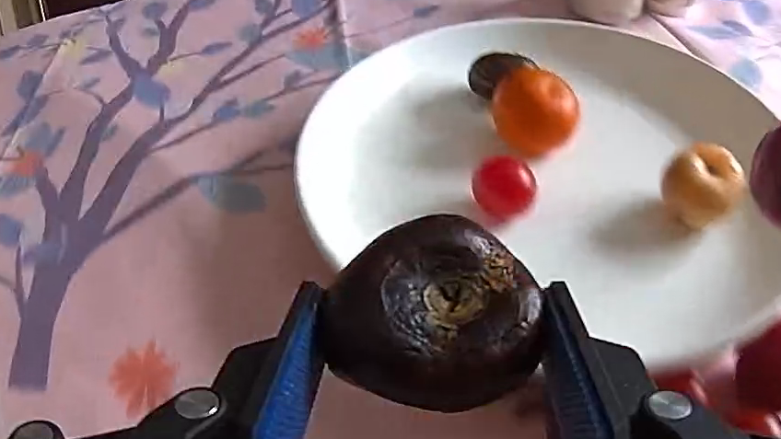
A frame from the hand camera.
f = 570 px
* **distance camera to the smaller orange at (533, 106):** 274 millimetres.
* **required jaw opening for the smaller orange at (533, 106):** 44 millimetres.
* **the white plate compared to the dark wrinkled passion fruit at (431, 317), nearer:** The dark wrinkled passion fruit.
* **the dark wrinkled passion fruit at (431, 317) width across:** 42 millimetres.
